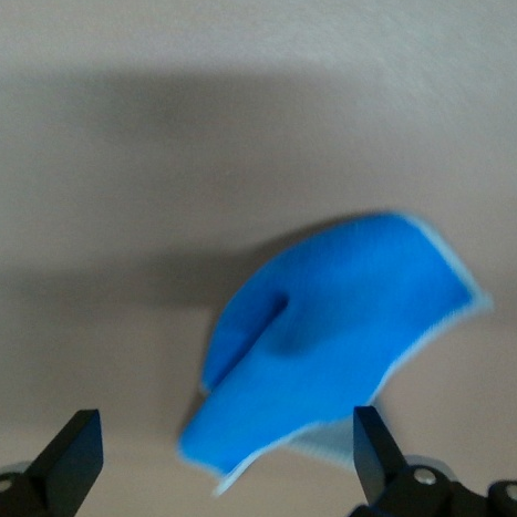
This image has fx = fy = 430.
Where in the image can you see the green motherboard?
no green motherboard visible
